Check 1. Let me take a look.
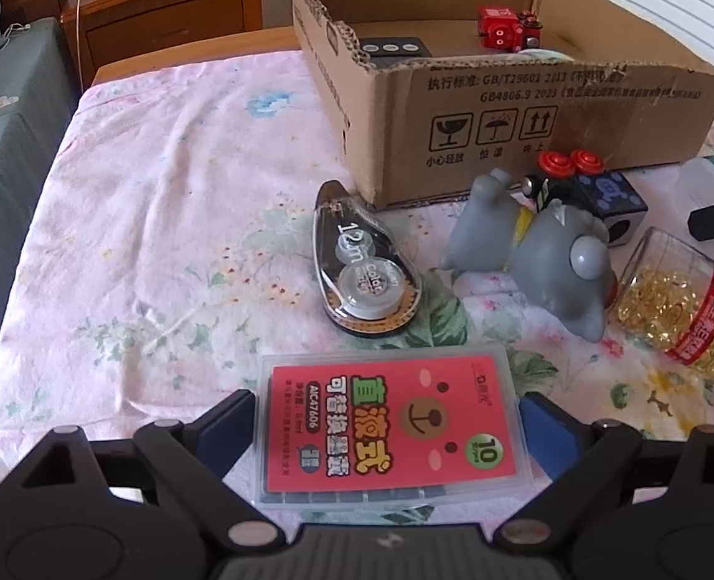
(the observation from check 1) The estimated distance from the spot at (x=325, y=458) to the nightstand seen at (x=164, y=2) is 1069 mm.
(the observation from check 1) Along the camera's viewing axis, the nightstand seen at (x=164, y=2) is 828 mm out.
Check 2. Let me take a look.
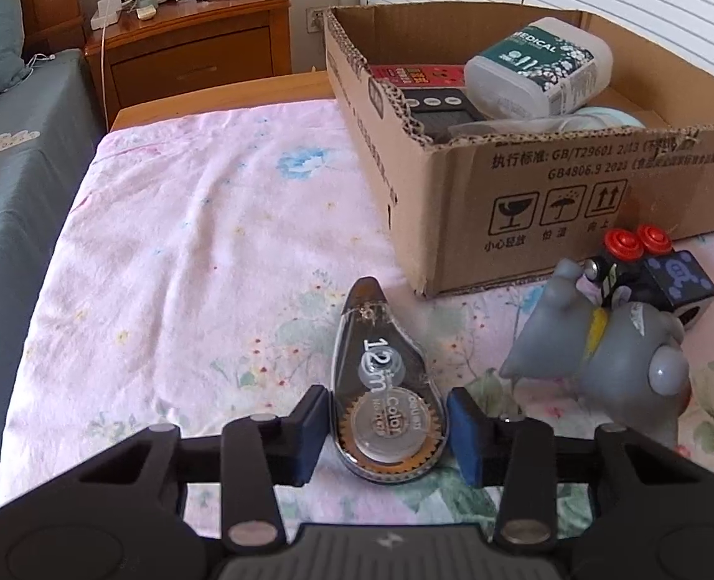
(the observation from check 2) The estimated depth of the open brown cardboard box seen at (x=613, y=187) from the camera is 174 mm.
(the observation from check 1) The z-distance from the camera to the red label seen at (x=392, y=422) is 139 mm.
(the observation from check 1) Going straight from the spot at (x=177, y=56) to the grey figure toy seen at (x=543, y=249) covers 360 mm.
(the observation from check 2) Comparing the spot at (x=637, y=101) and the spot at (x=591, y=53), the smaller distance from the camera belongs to the spot at (x=591, y=53).
